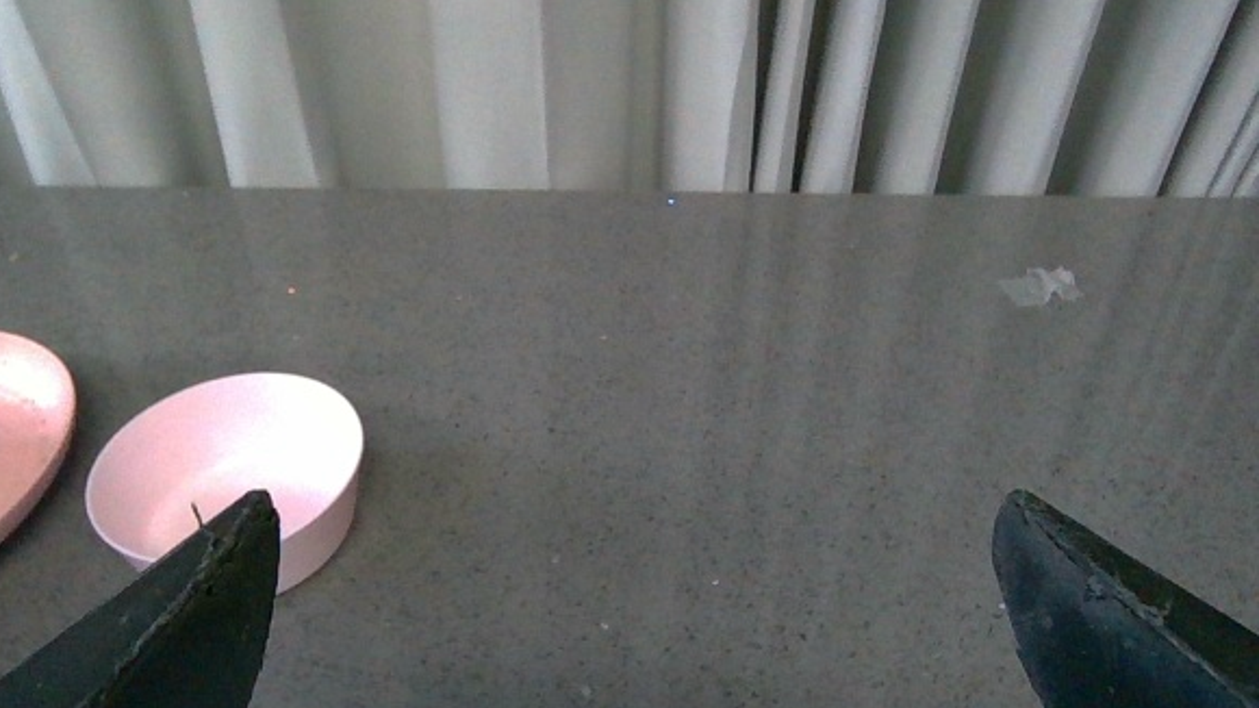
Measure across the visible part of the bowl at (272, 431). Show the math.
Actual size ~ 12.1 cm
Opposite edges: (101, 452), (354, 495)
Size in the image = sqrt((354 - 101)**2 + (495 - 452)**2) = 257 px
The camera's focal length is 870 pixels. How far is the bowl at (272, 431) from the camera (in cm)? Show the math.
Depth = focal length * actual size / size in the image = 870 * 12.1 / 257 = 41.0 cm
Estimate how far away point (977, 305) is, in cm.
57.5
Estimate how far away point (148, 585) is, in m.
0.08
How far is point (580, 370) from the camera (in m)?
0.52
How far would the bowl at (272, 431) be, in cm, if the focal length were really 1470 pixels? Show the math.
Depth = focal length * actual size / size in the image = 1470 * 12.1 / 257 = 69.2 cm
